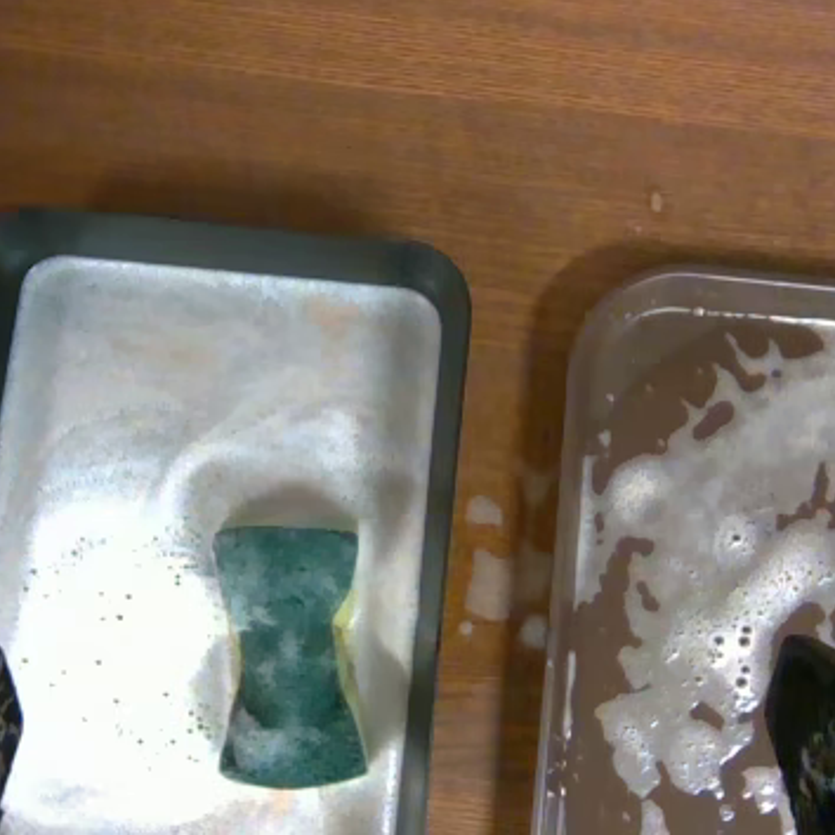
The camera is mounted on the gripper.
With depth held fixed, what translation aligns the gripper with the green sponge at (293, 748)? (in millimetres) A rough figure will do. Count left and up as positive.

35, -145

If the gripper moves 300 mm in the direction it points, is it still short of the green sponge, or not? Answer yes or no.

no

